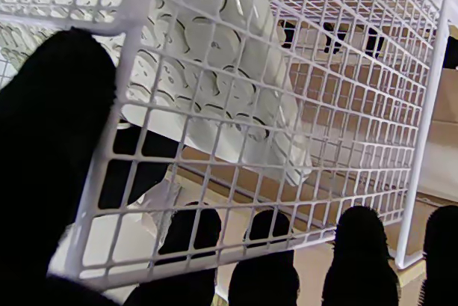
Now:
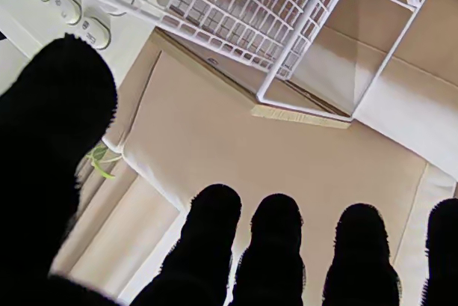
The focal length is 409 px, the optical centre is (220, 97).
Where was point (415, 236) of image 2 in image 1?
out of view
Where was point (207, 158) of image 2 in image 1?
hidden
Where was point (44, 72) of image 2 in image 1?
on the gripper
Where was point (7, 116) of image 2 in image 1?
on the gripper
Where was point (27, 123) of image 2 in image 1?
on the gripper
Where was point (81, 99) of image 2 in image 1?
on the gripper
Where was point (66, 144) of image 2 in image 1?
on the gripper
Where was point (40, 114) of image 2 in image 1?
on the gripper
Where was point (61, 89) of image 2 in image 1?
on the gripper
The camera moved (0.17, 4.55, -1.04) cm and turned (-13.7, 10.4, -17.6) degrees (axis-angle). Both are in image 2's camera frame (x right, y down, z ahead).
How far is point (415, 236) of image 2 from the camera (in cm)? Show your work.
Match in image 1: out of view, so can't triangulate
Estimated depth ≈ 43.9 cm
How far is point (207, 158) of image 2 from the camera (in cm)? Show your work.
Match in image 1: hidden, so can't triangulate
Estimated depth ≈ 50.6 cm
